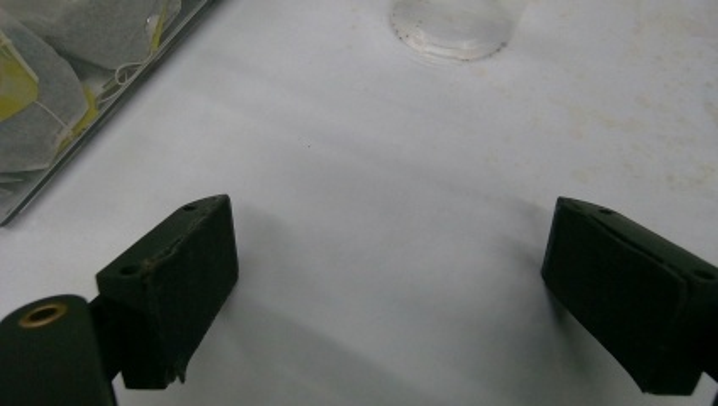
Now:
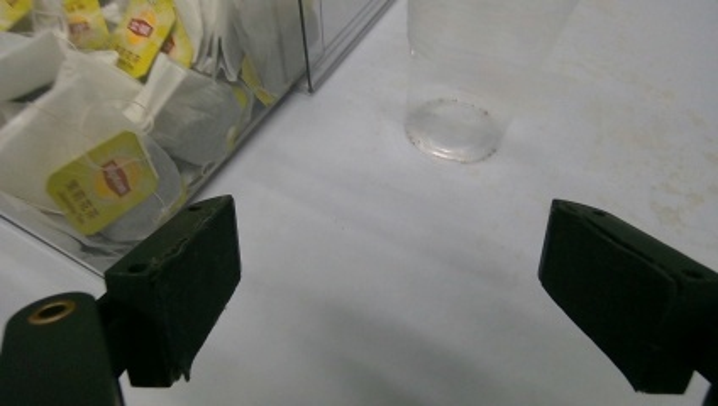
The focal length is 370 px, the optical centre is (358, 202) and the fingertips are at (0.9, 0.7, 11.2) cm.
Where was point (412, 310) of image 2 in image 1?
[400, 247]
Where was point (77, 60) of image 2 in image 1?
out of view
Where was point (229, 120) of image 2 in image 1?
[147, 5]
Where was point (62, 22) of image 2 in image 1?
out of view
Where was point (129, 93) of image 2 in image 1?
out of view
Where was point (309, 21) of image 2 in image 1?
out of view
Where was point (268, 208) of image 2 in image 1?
[211, 124]
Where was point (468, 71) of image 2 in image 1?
out of view
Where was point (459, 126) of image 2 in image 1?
[459, 15]
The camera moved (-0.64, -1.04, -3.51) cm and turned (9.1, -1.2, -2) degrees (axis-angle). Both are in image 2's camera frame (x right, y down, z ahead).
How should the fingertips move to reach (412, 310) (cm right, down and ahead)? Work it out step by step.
In image 1: (400, 247)
Lens distortion: small
Corrected for the turn = (400, 247) rotated by (-9.1, 1.2, 2) degrees = (407, 310)
Parallax in x = 407 - 412 = -5 px, too small to triangulate
Estimated depth ~ 14.0 cm
Right of the camera = (x - centre x) * depth / focal length = (412 - 358) * 14.0 / 370 = 2.0 cm
Down from the camera = (y - centre y) * depth / focal length = (310 - 202) * 14.0 / 370 = 4.1 cm
Offset = (right, down, depth) - fingertips = (2.0, 4.1, 14.0) - (0.9, 0.7, 11.2) = (1.1, 3.4, 2.8) cm
Would the fingertips close on that exact spot? no
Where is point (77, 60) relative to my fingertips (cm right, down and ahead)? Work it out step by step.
In image 1: out of view, so can't triangulate
Estimated depth ~ 12.5 cm
Right of the camera = (x - centre x) * depth / focal length = (77 - 358) * 12.5 / 370 = -9.5 cm
Down from the camera = (y - centre y) * depth / focal length = (60 - 202) * 12.5 / 370 = -4.8 cm
Offset = (right, down, depth) - fingertips = (-9.5, -4.8, 12.5) - (0.9, 0.7, 11.2) = (-10.4, -5.5, 1.3) cm
Would the fingertips close on that exact spot? no
